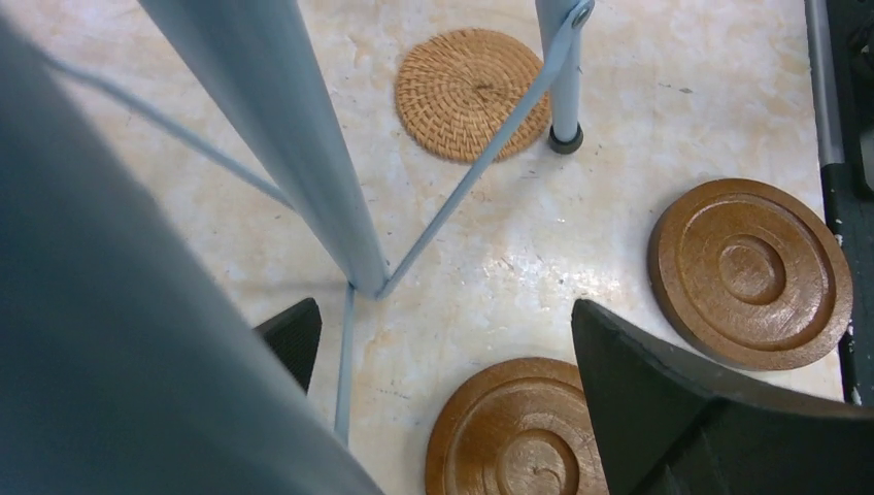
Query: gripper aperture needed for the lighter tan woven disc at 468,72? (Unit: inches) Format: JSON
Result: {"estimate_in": 3.0}
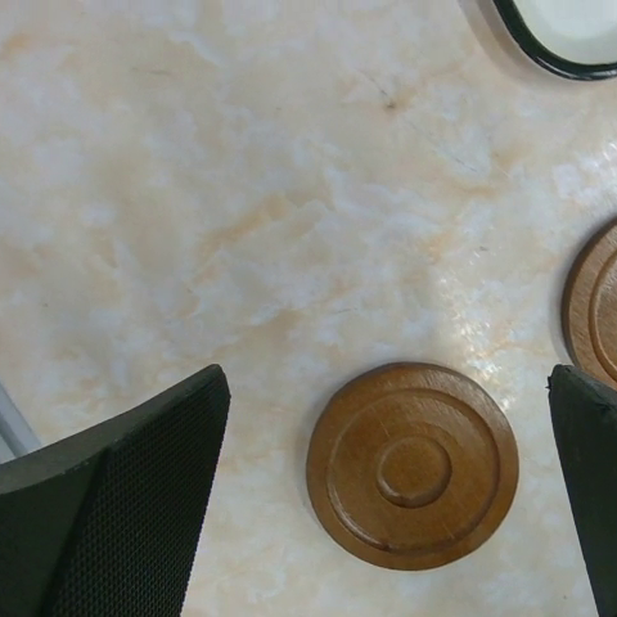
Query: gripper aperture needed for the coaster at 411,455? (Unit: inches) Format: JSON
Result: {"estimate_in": 4.2}
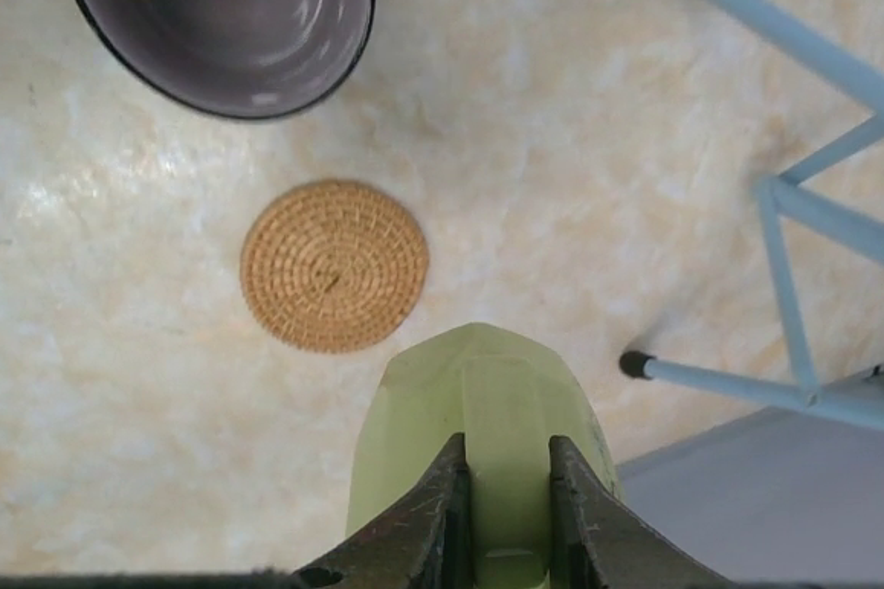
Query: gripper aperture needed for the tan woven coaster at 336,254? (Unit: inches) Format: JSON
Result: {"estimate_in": 3.8}
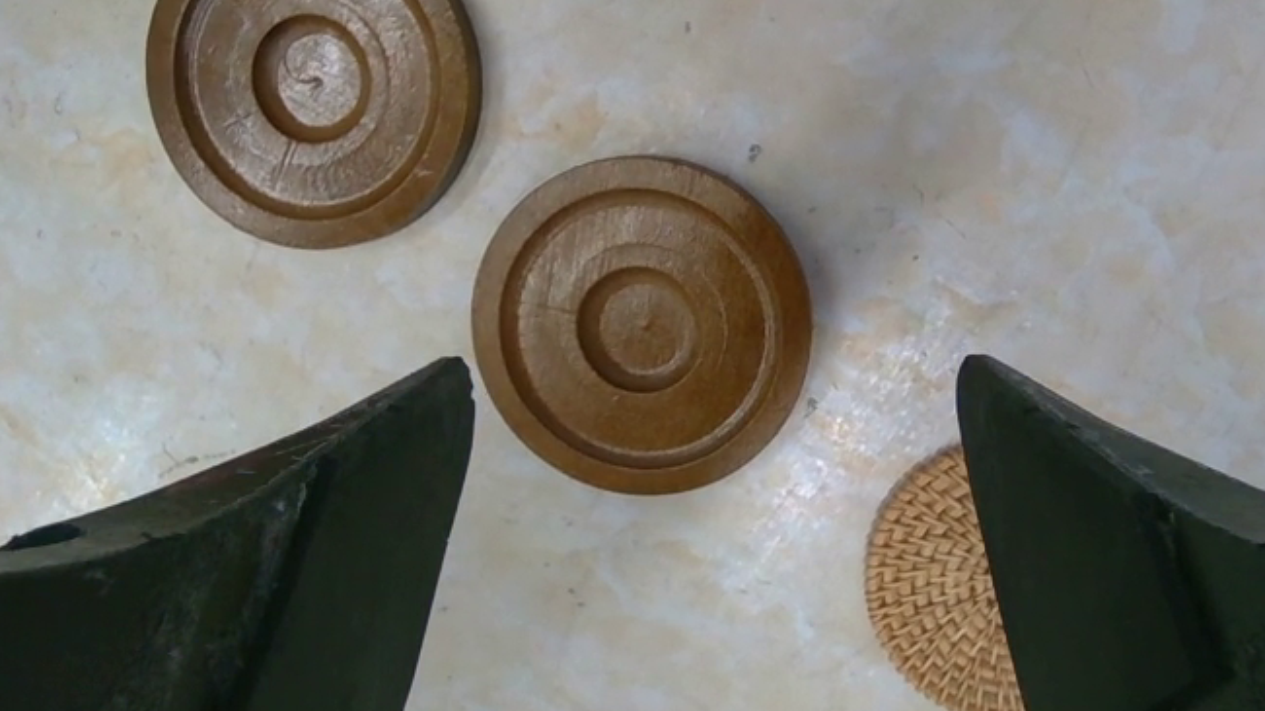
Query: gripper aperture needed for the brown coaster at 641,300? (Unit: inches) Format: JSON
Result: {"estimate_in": 4.3}
